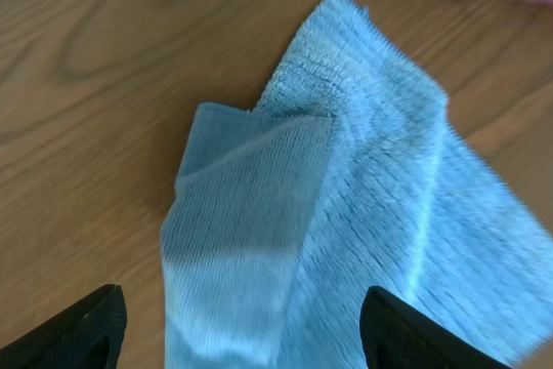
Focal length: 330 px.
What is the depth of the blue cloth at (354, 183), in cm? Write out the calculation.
Actual size ≈ 20.5 cm
Opposite edges: (175, 185), (502, 182)
Size in the image = √((502 − 175)² + (185 − 182)²) = 327 px
Depth = focal length × actual size ÷ size in the image = 330 × 20.5 ÷ 327 = 20.7 cm
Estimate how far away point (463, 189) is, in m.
0.210
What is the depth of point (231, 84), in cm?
24.2
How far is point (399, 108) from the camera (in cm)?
21.1
